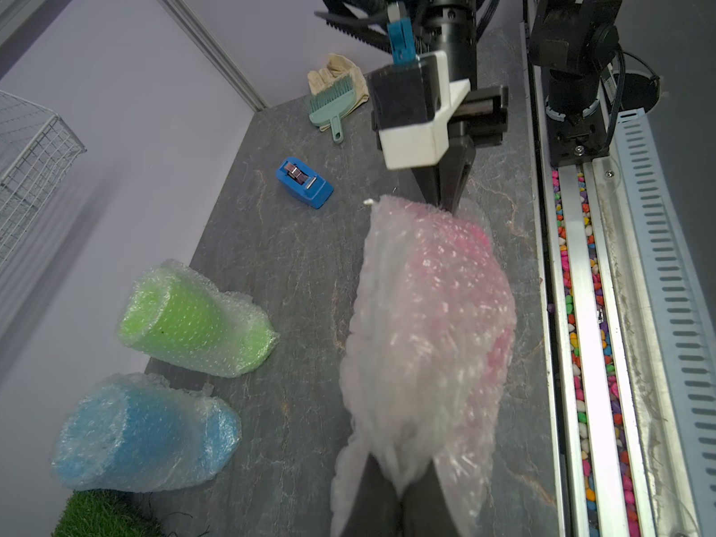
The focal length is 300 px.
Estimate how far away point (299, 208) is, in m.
0.60
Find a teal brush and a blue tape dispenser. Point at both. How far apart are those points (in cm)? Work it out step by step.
Teal brush: at (333, 101), depth ≈ 68.9 cm
Blue tape dispenser: at (300, 180), depth ≈ 57.0 cm
Difference in the image plane ≈ 20.3 cm
Depth difference = 68.9 - 57.0 = 11.9 cm
Straight-line distance = √(difference in the image plane² + depth difference²) = √(20.3² + 11.9²) = 23.5 cm
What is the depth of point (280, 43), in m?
0.75
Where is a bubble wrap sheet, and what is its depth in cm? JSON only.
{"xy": [202, 329], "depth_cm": 38.7}
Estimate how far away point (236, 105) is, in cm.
83.6
